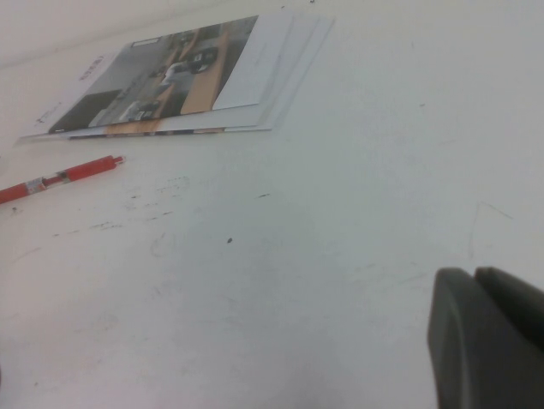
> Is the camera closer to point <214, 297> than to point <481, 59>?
yes
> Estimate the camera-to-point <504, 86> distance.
0.406 meters
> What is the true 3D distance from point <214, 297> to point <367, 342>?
0.103 meters
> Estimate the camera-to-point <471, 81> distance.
0.421 meters
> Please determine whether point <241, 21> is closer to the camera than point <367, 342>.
no
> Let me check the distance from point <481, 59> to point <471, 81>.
0.038 meters
